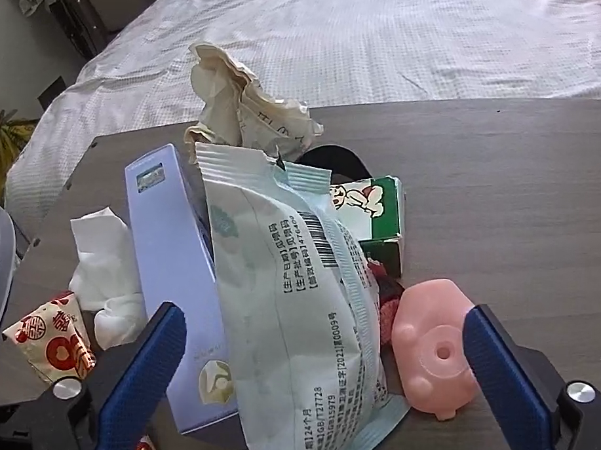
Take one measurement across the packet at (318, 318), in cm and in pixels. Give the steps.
Physical size ≈ 4.5 cm
Endpoints: (227, 342), (378, 303)
Apparent size = √((378 − 227)² + (342 − 303)²) = 156 px
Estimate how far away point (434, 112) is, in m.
0.244
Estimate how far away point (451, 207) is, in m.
0.195
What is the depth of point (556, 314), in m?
0.147
